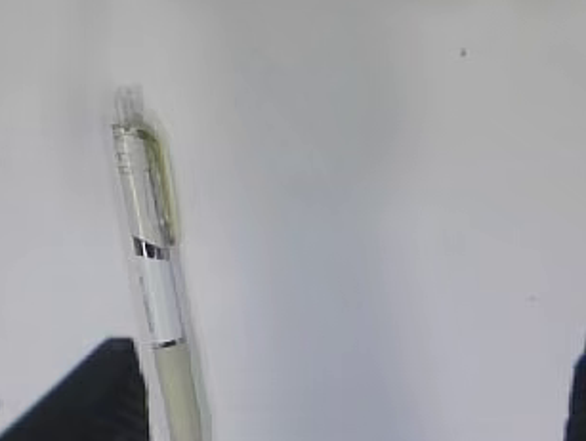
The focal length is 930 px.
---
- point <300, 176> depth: 35.0 cm
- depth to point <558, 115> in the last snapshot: 33.0 cm
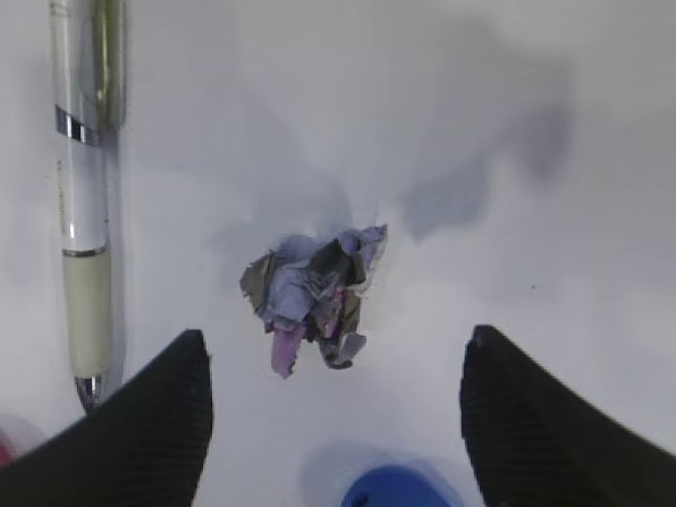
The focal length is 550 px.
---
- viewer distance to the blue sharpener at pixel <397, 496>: 17.9 cm
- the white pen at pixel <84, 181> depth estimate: 15.7 cm
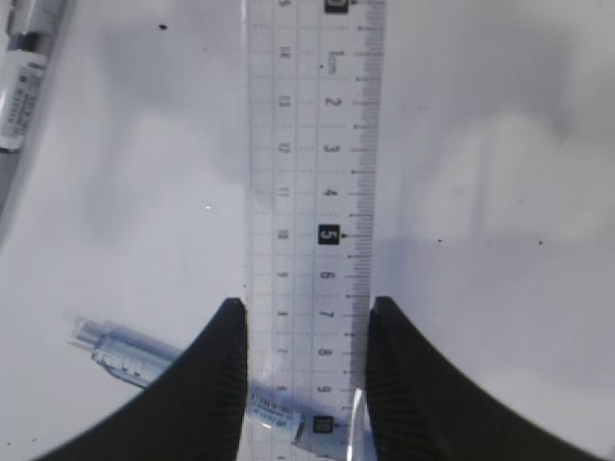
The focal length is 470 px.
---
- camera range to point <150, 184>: 16.8 cm
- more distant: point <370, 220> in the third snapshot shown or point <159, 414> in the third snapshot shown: point <370, 220> in the third snapshot shown
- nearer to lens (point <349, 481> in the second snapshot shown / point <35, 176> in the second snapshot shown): point <35, 176> in the second snapshot shown
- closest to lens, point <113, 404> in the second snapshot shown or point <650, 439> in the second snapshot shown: point <113, 404> in the second snapshot shown
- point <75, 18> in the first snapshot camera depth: 36.3 cm
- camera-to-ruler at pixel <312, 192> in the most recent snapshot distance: 10.2 cm
